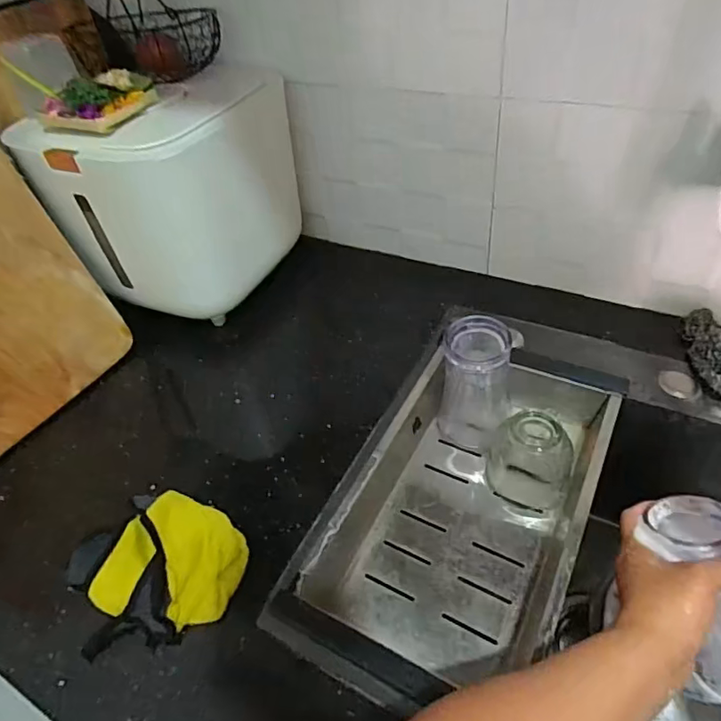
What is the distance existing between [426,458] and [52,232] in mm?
491

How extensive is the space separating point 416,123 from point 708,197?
12.65 inches

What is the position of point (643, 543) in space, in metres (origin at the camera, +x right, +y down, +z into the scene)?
(0.210, 0.136, 0.408)

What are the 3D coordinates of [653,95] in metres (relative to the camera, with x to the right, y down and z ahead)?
(0.277, -0.251, 0.505)

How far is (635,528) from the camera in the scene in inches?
16.67

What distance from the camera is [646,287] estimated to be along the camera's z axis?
24.77 inches

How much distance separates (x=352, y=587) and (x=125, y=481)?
0.832ft

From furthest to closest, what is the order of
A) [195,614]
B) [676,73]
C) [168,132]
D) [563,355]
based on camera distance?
[563,355], [168,132], [676,73], [195,614]

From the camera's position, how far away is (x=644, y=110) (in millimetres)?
517

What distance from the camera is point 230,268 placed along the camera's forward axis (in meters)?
0.670

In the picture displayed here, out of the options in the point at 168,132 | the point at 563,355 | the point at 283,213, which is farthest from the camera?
the point at 283,213

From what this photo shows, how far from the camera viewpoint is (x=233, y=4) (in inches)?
25.80

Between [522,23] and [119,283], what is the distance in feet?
1.725

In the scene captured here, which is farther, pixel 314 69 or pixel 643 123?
pixel 314 69

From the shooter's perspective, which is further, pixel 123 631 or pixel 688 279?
pixel 688 279

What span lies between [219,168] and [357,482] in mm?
367

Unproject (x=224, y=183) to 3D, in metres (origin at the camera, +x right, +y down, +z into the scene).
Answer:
(-0.153, -0.199, 0.601)

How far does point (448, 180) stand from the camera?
0.660 meters

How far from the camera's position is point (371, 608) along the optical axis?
1.578 ft

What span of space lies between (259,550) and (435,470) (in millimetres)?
198

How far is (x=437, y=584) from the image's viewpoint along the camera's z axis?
48.9 centimetres

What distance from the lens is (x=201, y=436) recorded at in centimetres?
58.3

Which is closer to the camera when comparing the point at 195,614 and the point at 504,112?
the point at 195,614
